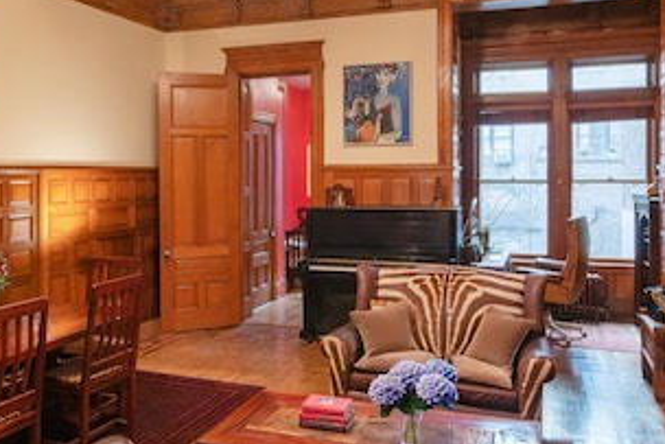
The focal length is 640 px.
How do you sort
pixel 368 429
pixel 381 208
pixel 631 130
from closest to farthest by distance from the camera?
pixel 368 429 < pixel 381 208 < pixel 631 130

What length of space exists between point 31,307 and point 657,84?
592 centimetres

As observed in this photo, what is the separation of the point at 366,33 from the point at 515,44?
1.85m

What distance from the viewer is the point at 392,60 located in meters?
6.01

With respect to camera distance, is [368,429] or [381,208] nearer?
[368,429]

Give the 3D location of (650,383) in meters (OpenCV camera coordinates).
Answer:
(2.21, 1.12, 4.53)

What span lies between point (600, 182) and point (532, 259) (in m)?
1.12

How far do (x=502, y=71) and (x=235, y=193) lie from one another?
3258 millimetres

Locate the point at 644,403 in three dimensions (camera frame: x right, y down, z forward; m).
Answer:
(2.02, 1.18, 4.24)

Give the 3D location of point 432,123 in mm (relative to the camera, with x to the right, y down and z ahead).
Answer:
(919, -916, 5953)

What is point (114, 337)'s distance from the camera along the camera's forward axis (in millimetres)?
3489

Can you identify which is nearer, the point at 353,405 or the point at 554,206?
the point at 353,405

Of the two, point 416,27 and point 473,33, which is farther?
point 473,33

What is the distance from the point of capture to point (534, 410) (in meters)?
3.14

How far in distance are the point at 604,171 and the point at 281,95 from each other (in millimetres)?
4072

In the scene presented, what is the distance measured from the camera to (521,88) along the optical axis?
706 cm

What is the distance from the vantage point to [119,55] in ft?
19.6

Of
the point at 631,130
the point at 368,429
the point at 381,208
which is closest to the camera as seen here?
the point at 368,429

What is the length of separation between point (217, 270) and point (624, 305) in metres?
4.20

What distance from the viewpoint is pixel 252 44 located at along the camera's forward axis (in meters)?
6.39

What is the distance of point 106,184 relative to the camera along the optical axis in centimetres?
573

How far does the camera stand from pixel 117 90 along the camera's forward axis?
19.5 ft

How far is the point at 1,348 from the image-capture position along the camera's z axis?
9.10 feet
